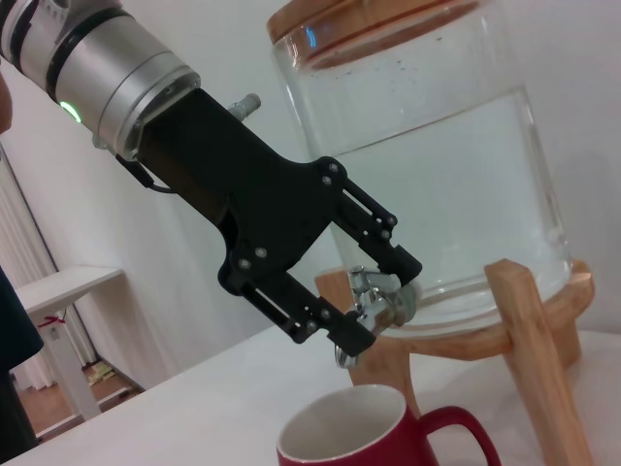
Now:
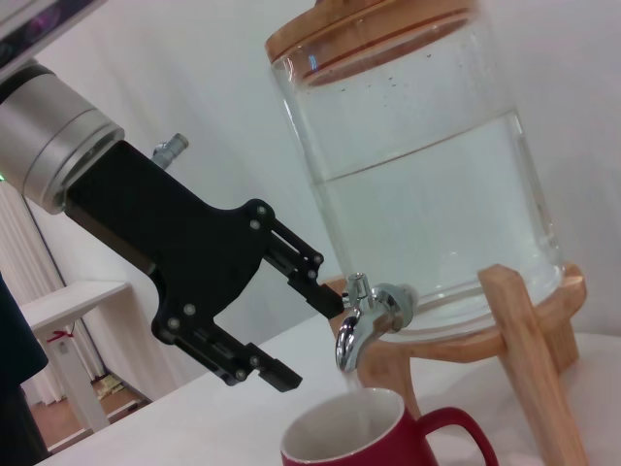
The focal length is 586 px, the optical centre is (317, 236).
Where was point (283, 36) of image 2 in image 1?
[287, 14]
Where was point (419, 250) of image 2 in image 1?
[424, 243]
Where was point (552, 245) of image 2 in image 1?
[561, 240]
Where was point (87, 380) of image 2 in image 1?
[79, 366]
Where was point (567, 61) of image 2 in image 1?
[578, 50]
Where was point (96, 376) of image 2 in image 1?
[87, 362]
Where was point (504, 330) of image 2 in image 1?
[510, 328]
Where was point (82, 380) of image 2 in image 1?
[74, 366]
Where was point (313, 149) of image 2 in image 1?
[316, 136]
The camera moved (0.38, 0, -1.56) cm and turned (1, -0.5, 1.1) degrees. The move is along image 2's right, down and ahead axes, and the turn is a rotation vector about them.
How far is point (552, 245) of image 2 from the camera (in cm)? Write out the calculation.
Same point in image 1: (561, 240)
Lens distortion: small
Corrected for the turn = (561, 240) rotated by (-1, 0.5, -1.1) degrees = (567, 246)
Shift in x = 567 - 552 = 15 px
Pixels from centre = 567 - 317 = 250 px
Depth = (focal length · move right - pixels from centre · move ahead) / shift = (586 · 0.38 - 250 · (-1.56)) / 15 = (222.68 - (-390)) / 15 = 612.68 / 15 = 40.8 cm
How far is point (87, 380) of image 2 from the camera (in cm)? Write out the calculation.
Same point in image 1: (79, 366)
Lens distortion: small
Corrected for the turn = (79, 366) rotated by (-1, 0.5, -1.1) degrees = (87, 381)
Shift in y = 381 - 380 = 1 px, too small to triangulate
Estimated depth ≈ 201.4 cm
